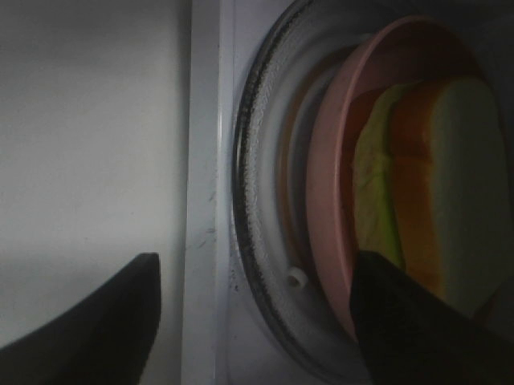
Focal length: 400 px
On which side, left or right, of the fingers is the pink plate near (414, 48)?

My answer: right.

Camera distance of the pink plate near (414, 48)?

26.5 cm or so.

